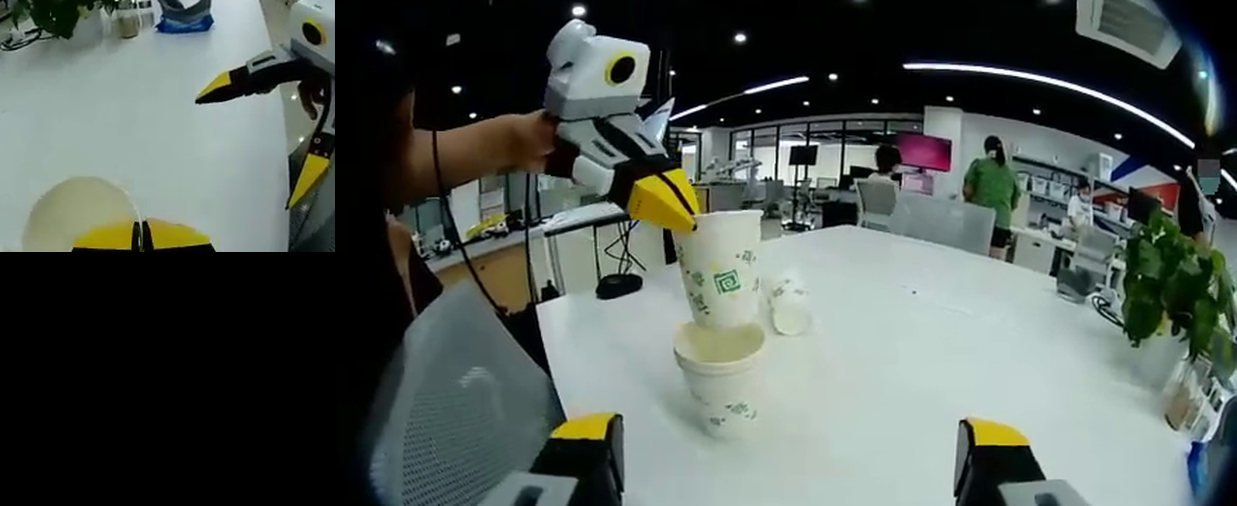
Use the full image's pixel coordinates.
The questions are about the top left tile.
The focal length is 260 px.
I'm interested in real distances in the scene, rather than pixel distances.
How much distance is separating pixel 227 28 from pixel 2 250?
0.778 m

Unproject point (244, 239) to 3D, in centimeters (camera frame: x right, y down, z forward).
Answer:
(9.6, 13.9, 28.4)

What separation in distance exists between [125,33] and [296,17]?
2.111ft

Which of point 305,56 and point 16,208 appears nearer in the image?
point 305,56

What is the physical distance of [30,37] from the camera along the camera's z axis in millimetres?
914

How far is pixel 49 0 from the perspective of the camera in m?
0.579

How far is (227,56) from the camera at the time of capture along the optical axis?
61.1 cm

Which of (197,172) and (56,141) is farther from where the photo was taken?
(56,141)

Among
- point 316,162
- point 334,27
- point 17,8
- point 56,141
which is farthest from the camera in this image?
point 17,8

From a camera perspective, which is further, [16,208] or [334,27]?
[16,208]

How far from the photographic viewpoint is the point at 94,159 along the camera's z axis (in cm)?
40.5

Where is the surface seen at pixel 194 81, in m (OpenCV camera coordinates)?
(0.058, -0.096, 0.546)

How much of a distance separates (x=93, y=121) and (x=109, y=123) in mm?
37

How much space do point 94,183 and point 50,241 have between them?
0.043 metres

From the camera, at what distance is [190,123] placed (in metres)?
0.447

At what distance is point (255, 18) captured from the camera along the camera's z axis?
0.789 m

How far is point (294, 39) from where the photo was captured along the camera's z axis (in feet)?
0.748

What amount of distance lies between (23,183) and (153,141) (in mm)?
229

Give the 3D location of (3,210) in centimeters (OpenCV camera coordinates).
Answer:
(-25.0, 14.1, 33.2)

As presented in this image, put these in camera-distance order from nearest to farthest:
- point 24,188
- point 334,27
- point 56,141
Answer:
point 334,27 → point 24,188 → point 56,141

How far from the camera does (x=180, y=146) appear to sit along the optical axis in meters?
0.411

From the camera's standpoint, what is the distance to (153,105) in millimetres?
496

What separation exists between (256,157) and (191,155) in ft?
0.328
